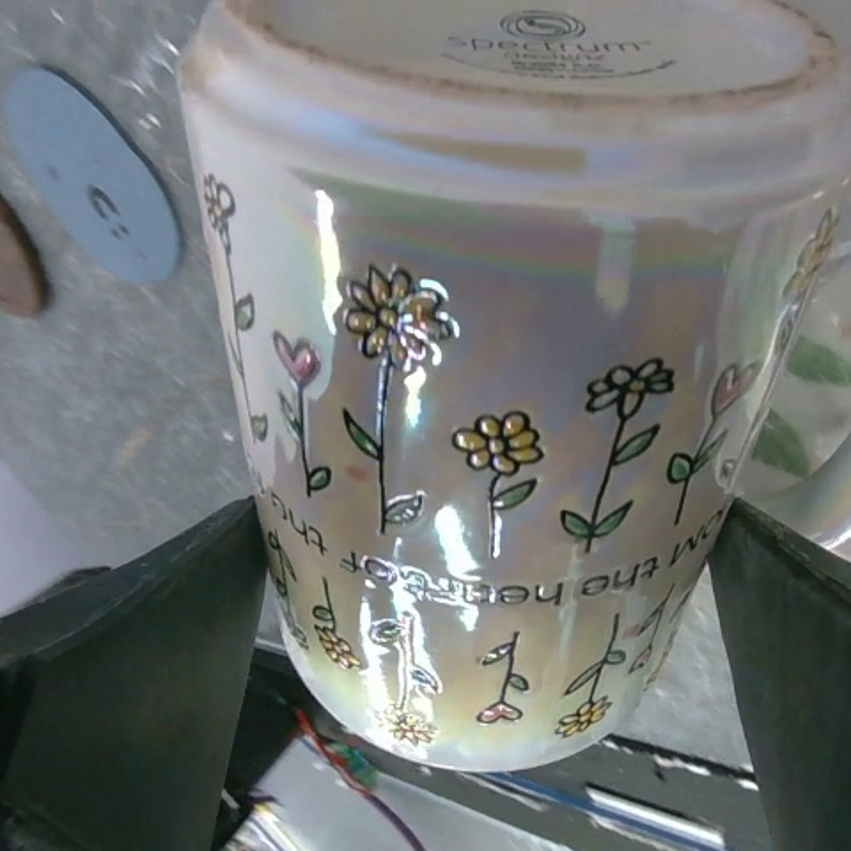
Camera distance of the beige mug?

3 inches

